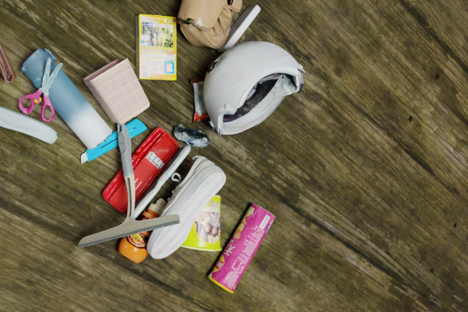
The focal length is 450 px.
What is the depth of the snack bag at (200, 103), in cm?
105.0
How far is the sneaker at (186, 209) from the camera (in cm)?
96.9
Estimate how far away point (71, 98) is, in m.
0.876
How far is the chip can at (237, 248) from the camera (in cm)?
110.2
